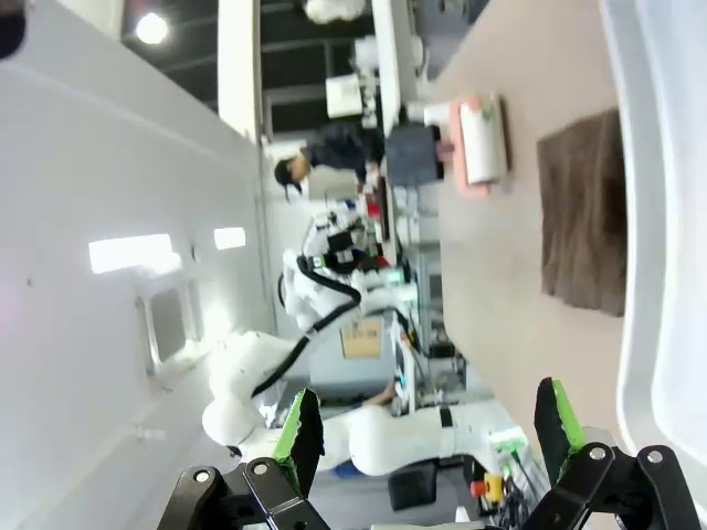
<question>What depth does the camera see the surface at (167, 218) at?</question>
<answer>296.5 centimetres or so.</answer>
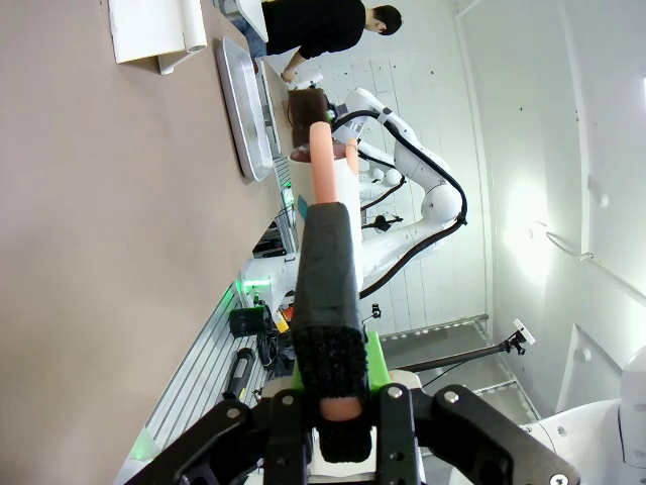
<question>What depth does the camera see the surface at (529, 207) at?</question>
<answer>302.0 centimetres or so.</answer>
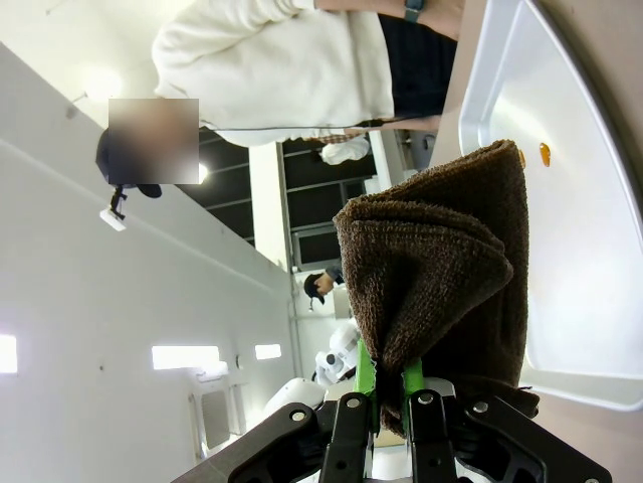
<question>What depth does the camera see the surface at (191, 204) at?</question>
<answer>333.4 centimetres or so.</answer>
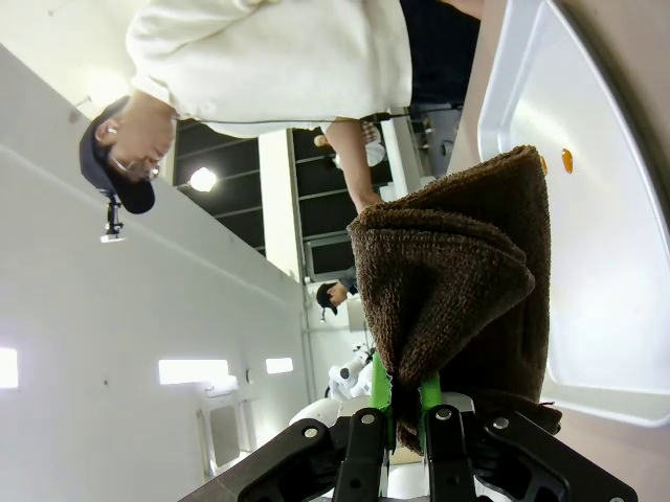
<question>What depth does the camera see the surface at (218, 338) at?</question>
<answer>324.6 centimetres or so.</answer>
